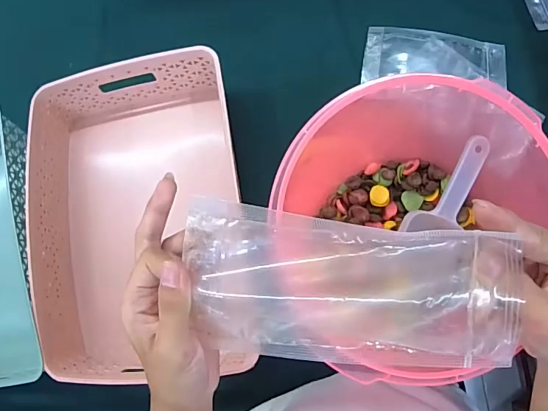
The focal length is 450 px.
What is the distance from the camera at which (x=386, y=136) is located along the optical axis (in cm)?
45.9

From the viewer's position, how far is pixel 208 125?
0.502 metres

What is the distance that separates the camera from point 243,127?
0.499 metres

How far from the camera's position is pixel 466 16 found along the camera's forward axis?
0.482 metres

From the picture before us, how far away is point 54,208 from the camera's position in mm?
469

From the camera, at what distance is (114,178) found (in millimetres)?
491

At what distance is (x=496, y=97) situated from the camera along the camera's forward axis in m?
0.286

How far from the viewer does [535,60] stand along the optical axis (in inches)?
18.13

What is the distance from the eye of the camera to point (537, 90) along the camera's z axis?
454 mm
